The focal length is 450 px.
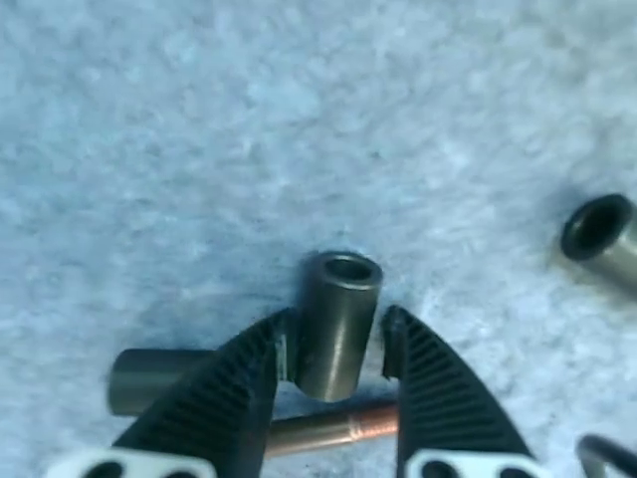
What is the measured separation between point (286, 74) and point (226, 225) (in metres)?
0.039

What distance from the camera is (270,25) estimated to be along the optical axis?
9.4cm

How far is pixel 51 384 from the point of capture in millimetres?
132

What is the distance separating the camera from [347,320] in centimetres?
10.1

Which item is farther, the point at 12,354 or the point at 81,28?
the point at 12,354

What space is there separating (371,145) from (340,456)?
0.319ft

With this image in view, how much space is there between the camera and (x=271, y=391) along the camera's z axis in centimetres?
10.6

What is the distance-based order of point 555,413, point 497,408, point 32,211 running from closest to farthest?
point 497,408 < point 32,211 < point 555,413

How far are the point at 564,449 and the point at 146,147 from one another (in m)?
0.147

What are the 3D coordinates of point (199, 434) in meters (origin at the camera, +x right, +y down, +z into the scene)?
(-0.024, 0.035, 0.082)

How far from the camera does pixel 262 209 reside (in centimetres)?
11.0

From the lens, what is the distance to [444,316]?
0.395ft

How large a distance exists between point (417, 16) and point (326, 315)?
0.217 ft

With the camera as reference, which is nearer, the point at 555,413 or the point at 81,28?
the point at 81,28

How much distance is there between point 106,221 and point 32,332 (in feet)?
0.140

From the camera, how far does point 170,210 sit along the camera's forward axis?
0.110m

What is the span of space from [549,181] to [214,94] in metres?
0.080

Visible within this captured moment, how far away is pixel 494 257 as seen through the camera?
0.113m

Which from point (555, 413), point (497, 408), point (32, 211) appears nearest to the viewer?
point (497, 408)

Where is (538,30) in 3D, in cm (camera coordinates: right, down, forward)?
(4.3, -4.3, 9.4)

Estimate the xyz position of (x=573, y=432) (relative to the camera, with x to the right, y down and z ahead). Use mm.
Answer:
(73, 58, 135)

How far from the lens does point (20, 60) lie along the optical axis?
0.320ft

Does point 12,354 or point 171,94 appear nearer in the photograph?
point 171,94
